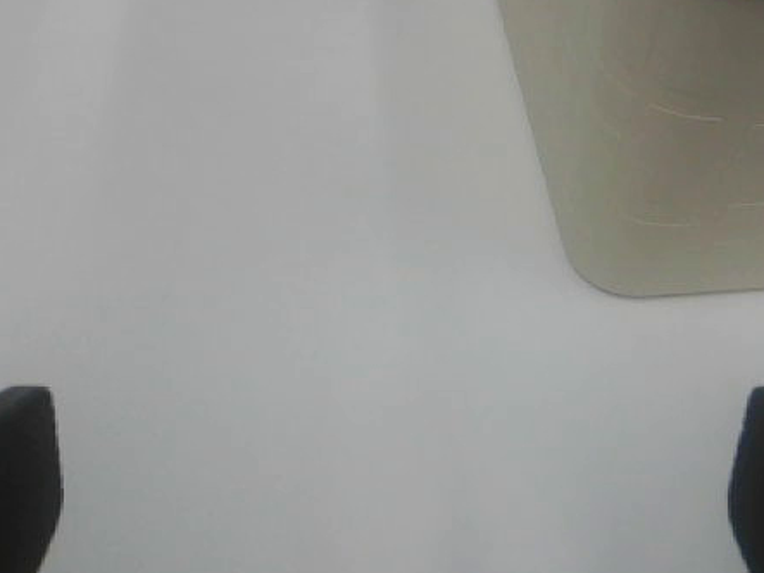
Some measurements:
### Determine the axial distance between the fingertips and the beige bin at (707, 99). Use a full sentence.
Moving straight along its axis, the tool tip reaches the level of the beige bin at (707, 99) after 198 millimetres.

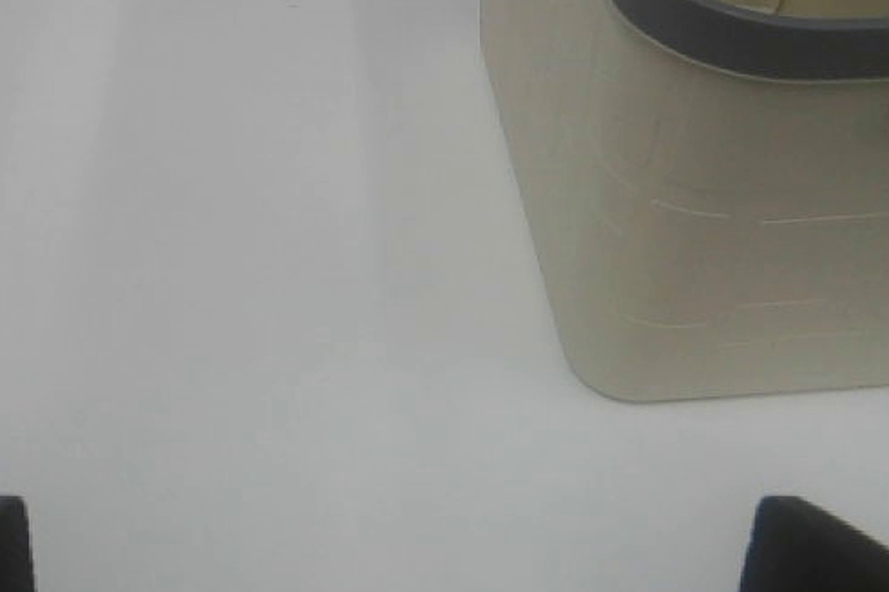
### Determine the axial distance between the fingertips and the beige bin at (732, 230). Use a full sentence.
Moving straight along its axis, the tool tip reaches the level of the beige bin at (732, 230) after 208 millimetres.

